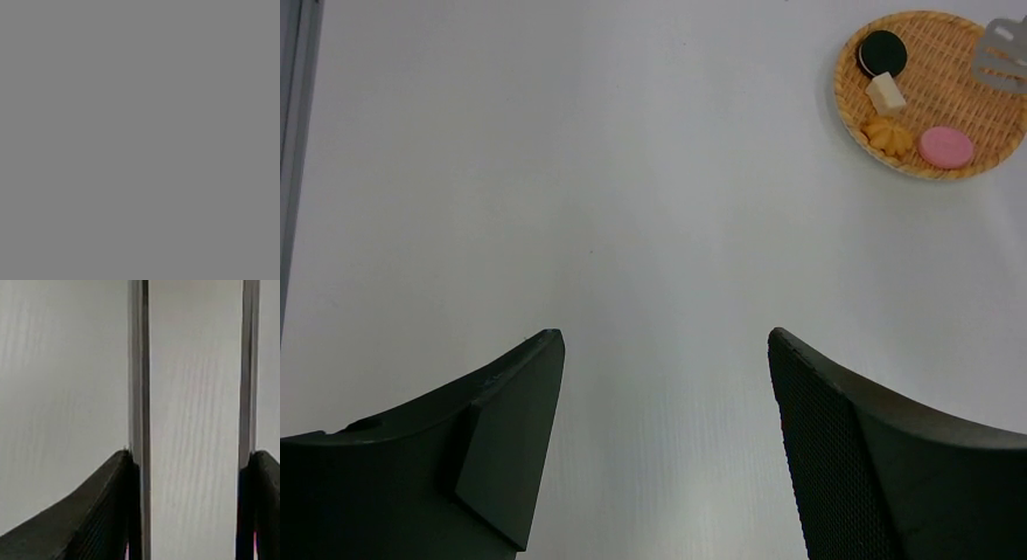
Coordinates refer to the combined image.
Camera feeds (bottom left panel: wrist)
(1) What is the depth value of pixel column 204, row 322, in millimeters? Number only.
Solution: 300
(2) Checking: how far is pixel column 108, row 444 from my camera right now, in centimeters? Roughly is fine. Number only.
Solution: 33
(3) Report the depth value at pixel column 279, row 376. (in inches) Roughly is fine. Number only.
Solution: 12
